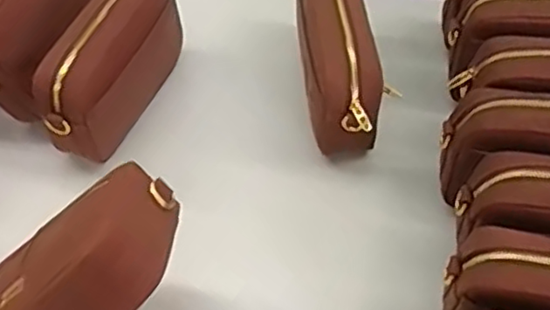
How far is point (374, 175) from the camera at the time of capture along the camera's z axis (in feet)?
2.099

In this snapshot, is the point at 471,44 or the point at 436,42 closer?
the point at 471,44

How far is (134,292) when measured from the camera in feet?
1.357

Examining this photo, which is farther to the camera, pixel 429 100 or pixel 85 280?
pixel 429 100

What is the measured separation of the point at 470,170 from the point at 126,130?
1.152 ft

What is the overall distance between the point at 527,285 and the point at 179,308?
0.934ft

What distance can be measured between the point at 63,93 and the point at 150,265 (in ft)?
0.738

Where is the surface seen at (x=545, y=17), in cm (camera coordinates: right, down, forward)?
(24.5, -12.5, 58.6)

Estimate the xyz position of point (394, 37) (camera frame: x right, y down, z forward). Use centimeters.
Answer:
(13.5, -13.2, 72.7)

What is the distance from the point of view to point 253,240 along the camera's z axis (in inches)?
23.49

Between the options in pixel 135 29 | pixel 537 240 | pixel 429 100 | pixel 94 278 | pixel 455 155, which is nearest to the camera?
pixel 94 278

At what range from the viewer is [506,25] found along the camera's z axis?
0.587m

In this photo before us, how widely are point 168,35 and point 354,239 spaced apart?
295 millimetres

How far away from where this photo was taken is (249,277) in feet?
1.899

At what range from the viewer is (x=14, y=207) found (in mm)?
662

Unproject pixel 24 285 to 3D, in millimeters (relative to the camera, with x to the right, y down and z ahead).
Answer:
(-170, 88, 434)

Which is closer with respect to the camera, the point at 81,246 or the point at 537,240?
the point at 81,246

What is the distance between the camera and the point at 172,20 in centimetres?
68.9

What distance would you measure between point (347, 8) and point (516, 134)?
7.53 inches

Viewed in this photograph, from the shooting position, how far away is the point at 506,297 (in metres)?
0.458

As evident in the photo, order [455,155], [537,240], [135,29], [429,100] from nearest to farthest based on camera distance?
[537,240] → [455,155] → [135,29] → [429,100]

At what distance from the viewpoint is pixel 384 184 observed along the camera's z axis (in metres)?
0.635

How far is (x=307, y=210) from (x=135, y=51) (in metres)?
0.226
